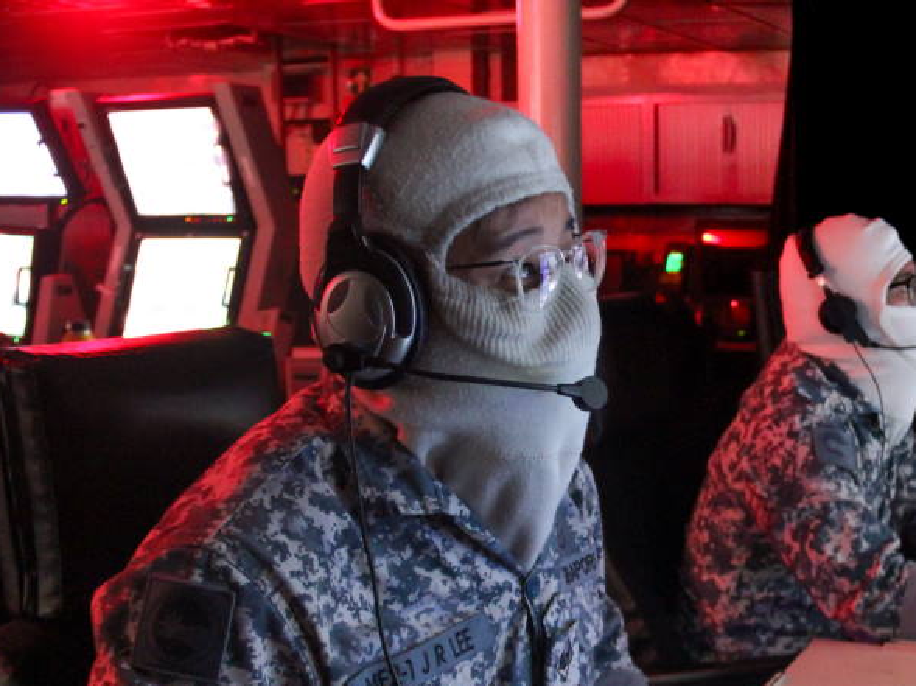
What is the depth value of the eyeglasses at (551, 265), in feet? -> approx. 5.4 ft
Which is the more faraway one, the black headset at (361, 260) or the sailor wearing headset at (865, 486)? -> the sailor wearing headset
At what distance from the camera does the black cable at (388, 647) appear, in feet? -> approx. 5.2 ft
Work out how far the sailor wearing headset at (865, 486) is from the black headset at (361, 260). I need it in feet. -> approx. 4.0 ft
